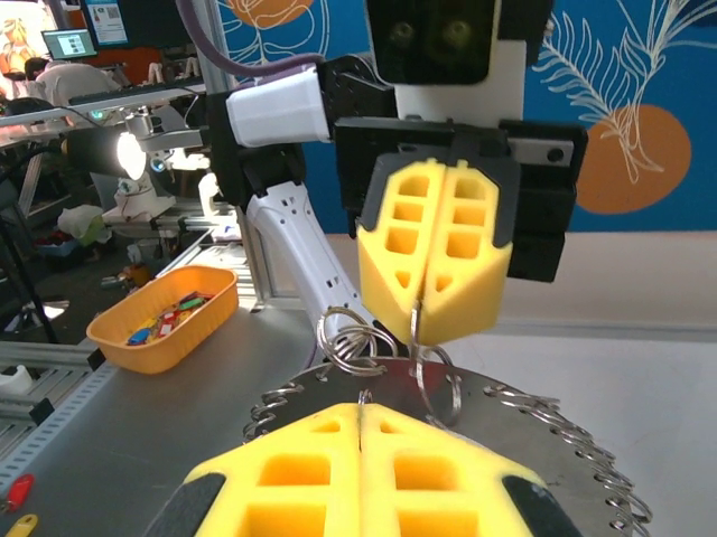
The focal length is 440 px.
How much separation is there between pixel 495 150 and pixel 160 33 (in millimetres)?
762

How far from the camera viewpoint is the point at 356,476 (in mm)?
64

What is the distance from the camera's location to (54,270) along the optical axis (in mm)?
2943

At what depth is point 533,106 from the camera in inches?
24.30

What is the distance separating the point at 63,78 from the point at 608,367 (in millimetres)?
980

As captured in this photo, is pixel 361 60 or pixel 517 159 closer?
pixel 517 159

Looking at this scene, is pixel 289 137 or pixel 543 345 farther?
pixel 543 345

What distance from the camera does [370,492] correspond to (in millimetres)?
61

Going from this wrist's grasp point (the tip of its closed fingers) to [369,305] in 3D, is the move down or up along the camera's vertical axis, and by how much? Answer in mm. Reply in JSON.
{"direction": "up", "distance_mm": 21}

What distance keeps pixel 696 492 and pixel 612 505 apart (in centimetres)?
43.8

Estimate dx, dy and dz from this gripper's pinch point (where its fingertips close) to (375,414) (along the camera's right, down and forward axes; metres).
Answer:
(0.002, -0.006, -0.010)

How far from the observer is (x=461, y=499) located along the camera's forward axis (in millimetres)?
59

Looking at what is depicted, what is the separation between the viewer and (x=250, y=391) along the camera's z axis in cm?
62.9

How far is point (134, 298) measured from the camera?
77.4 centimetres

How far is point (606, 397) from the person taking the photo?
22.02 inches

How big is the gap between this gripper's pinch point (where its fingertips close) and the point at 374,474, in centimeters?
3.0

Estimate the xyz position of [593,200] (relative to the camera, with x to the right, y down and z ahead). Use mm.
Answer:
(359, -103, 663)

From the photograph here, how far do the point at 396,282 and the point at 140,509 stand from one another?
50.1 cm

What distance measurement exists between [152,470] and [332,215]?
46.7 cm

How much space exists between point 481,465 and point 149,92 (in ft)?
2.821

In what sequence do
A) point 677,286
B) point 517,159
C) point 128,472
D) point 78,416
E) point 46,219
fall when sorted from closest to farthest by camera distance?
point 517,159 → point 128,472 → point 78,416 → point 677,286 → point 46,219

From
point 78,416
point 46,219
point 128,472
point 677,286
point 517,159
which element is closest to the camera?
point 517,159

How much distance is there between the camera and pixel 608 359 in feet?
2.035

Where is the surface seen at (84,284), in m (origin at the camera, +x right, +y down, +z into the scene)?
(-1.693, 0.101, 2.721)

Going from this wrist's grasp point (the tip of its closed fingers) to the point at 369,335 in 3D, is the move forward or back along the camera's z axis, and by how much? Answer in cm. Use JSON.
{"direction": "forward", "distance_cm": 5.8}

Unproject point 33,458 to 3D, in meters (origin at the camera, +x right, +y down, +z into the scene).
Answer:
(-0.414, 0.243, 0.558)

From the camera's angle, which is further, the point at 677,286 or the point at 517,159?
the point at 677,286
